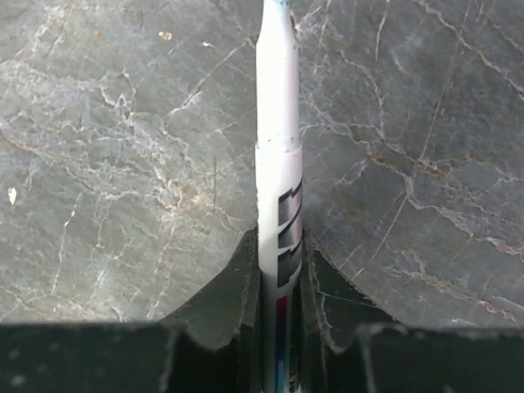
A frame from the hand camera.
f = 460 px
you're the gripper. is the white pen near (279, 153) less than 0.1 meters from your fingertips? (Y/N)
Y.
